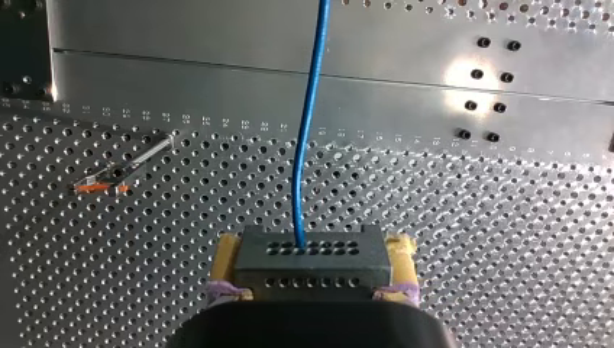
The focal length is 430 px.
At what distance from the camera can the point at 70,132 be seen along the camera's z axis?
0.429 metres

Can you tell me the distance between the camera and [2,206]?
447 mm

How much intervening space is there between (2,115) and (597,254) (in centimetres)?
64.4

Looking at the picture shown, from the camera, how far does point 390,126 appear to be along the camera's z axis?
16.86 inches

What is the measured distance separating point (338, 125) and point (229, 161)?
0.115 m

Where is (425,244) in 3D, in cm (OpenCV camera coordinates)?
(13.1, 6.5, 49.1)

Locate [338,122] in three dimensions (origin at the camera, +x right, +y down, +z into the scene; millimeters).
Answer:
(29, -62, 426)

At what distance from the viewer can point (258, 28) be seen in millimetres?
400

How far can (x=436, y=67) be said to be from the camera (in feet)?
1.350

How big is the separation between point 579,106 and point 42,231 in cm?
55.4

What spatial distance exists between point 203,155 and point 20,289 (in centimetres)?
25.9

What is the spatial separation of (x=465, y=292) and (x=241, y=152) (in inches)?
11.97

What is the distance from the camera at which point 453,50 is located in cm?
40.7

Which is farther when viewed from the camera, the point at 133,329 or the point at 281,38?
the point at 133,329

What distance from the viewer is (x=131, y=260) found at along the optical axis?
0.476m

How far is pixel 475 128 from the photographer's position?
16.90 inches

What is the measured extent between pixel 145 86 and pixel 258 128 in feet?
0.368

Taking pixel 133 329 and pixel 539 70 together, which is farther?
pixel 133 329

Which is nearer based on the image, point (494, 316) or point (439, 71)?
point (439, 71)

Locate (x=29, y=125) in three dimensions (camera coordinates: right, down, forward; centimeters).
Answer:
(-26.9, -5.9, 42.2)

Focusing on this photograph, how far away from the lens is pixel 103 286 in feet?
1.567
